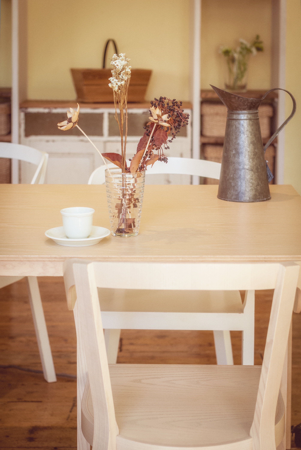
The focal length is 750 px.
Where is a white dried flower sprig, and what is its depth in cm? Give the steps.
Position in the image: (120, 96)
Opposite edges: (119, 54), (123, 172)
Size in the image = √((123 - 119)² + (172 - 54)²) = 118 px
Physical size ≈ 24.6 cm
Distance from the camera = focal length × physical size / size in the image = 750 × 24.6 / 118 = 156.4 cm
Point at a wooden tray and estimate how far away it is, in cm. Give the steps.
Position in the image: (100, 86)
Opposite edges: (74, 85), (147, 85)
Size in the image = 147 - 74 = 73 px
Physical size ≈ 33.7 cm
Distance from the camera = focal length × physical size / size in the image = 750 × 33.7 / 73 = 346.2 cm
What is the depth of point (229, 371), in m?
1.60
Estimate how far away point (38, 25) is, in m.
3.75
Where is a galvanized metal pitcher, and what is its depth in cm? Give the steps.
Position in the image: (245, 150)
Opposite edges: (244, 200), (245, 97)
Size in the image = √((245 - 244)² + (200 - 97)²) = 103 px
Physical size ≈ 27.3 cm
Distance from the camera = focal length × physical size / size in the image = 750 × 27.3 / 103 = 198.8 cm
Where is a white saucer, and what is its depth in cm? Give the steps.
Position in the image: (77, 242)
Opposite edges: (47, 237), (110, 233)
Size in the image = √((110 - 47)² + (237 - 233)²) = 63 px
Physical size ≈ 13.6 cm
Distance from the camera = focal length × physical size / size in the image = 750 × 13.6 / 63 = 161.9 cm
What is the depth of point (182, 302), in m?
1.95
